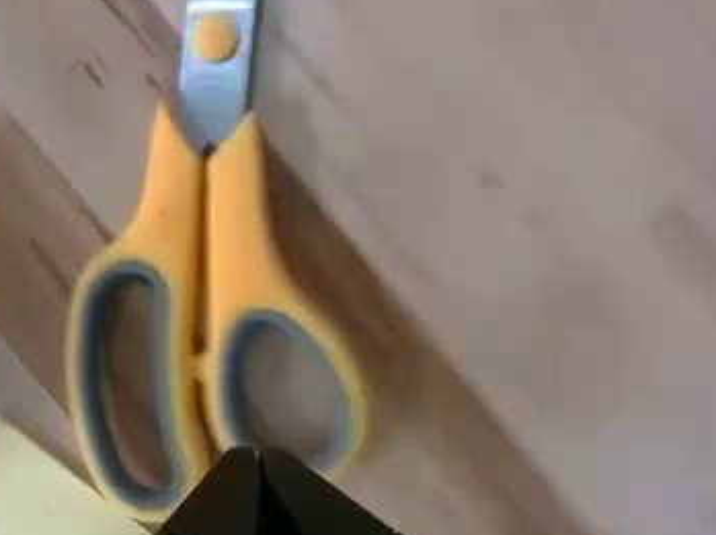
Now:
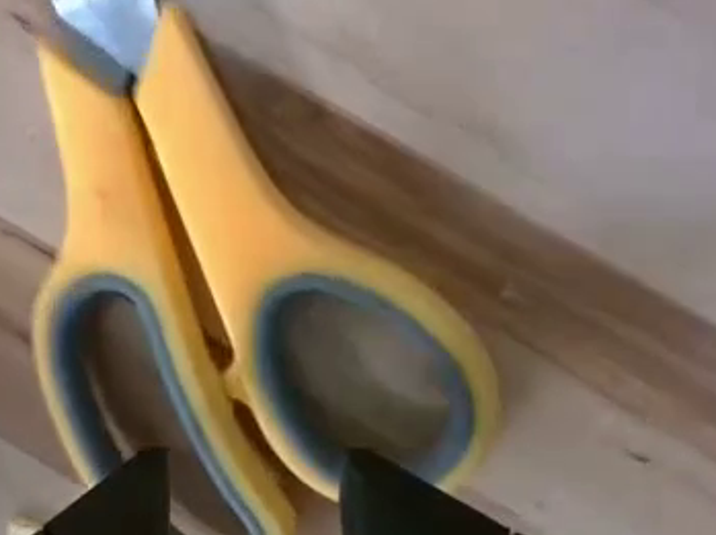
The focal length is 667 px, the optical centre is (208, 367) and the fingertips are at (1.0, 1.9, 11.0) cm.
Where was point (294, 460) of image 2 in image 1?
[224, 433]
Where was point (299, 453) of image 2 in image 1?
[228, 430]
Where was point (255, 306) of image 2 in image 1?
[235, 321]
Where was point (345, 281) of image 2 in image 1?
[299, 326]
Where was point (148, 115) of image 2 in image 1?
[212, 176]
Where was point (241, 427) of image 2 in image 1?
[193, 399]
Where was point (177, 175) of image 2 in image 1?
[217, 221]
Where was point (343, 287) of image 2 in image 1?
[296, 330]
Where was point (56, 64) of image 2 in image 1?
[166, 120]
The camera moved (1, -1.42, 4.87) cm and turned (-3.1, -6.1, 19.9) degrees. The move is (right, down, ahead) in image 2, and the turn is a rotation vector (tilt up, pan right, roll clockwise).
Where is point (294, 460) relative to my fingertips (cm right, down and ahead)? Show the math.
Same point in image 1: (224, 433)
Lens distortion: small
Without the rotation = (224, 433) rotated by (3.1, 6.1, -19.9) degrees = (309, 376)
Shift in y = 376 - 460 = -84 px
Pixels from centre = 376 - 367 = 9 px
Depth = (focal length * move down - pixels from centre * move ahead) / shift = (667 * (-1.42) - 9 * 4.87) / (-84) = (-947.14 - 43.83) / (-84) = -990.97 / (-84) = 11.8 cm
Right of the camera = (x - centre x) * depth / focal length = (294 - 208) * 11.8 / 667 = 1.5 cm
Down from the camera = (y - centre y) * depth / focal length = (460 - 367) * 11.8 / 667 = 1.6 cm
From the fingertips = (right, down, depth) - fingertips = (1.5, 1.6, 11.8) - (1.0, 1.9, 11.0) = (0.5, -0.3, 0.8) cm
Between the fingers? maybe
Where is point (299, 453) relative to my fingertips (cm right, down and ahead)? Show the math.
Same point in image 1: (228, 430)
Lens distortion: small
Without the rotation = (228, 430) rotated by (3.1, 6.1, -19.9) degrees = (312, 372)
Shift in y = 372 - 453 = -81 px
Pixels from centre = 372 - 367 = 5 px
Depth = (focal length * move down - pixels from centre * move ahead) / shift = (667 * (-1.42) - 5 * 4.87) / (-81) = (-947.14 - 24.35) / (-81) = -971.49 / (-81) = 12.0 cm
Right of the camera = (x - centre x) * depth / focal length = (299 - 208) * 12.0 / 667 = 1.6 cm
Down from the camera = (y - centre y) * depth / focal length = (453 - 367) * 12.0 / 667 = 1.5 cm
From the fingertips = (right, down, depth) - fingertips = (1.6, 1.5, 12.0) - (1.0, 1.9, 11.0) = (0.6, -0.4, 1.0) cm
Between the fingers? maybe
